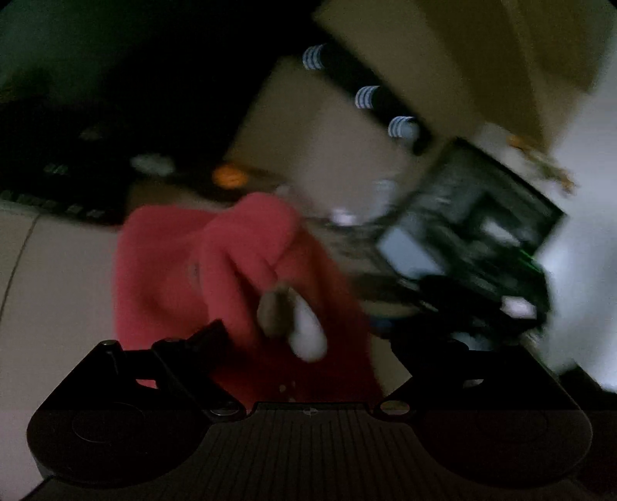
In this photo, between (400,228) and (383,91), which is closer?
(383,91)

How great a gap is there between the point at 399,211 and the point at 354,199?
12.8 centimetres

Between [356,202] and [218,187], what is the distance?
372 millimetres

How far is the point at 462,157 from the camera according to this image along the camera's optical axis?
1.979ft

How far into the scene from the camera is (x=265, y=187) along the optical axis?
55.9 cm

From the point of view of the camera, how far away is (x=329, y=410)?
62 millimetres

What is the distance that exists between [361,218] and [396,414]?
28.14 inches

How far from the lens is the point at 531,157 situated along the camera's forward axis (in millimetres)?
527

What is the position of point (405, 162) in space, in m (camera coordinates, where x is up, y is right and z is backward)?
(0.247, 0.241, -0.671)

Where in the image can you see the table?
(58, 278)

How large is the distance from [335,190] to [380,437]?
644 millimetres

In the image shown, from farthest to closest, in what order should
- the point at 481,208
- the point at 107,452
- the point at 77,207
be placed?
the point at 481,208
the point at 77,207
the point at 107,452

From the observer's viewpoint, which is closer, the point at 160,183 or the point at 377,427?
the point at 377,427

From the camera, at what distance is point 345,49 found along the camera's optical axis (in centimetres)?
41.4

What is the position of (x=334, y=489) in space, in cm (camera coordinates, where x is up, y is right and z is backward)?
(-4.0, 0.4, -3.8)

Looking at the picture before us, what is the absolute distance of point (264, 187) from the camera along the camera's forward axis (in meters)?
0.56

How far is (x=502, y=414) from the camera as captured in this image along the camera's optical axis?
5.2 centimetres

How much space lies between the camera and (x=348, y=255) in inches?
26.54
